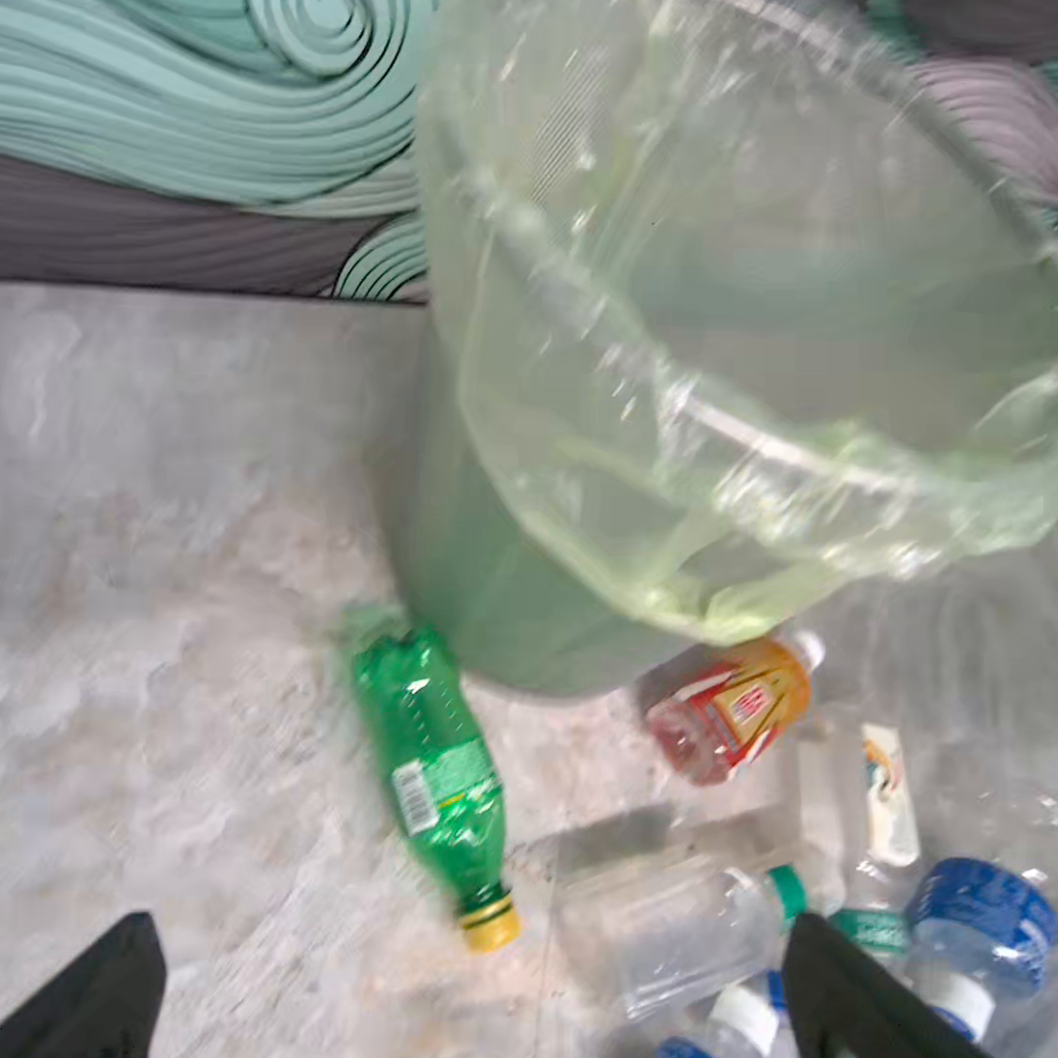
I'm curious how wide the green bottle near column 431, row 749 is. 5.5 cm
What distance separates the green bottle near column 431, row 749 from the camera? Its depth is about 34.2 cm.
